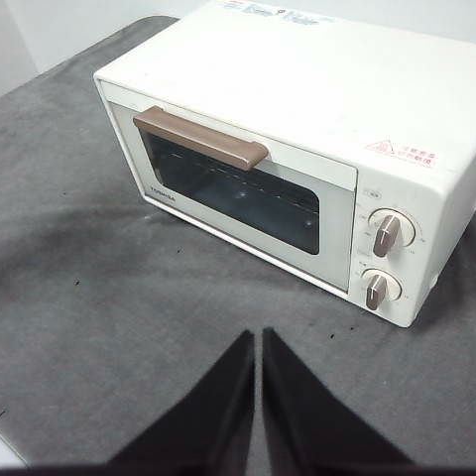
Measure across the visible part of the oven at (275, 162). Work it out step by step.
Real size ≈ 26.8 cm
Opposite edges: (235, 245), (345, 21)
Size in the image = sqrt((345 - 235)^2 + (245 - 21)^2) = 250 px
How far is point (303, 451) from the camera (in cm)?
6.9
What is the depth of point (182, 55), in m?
0.460
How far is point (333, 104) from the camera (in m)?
0.374
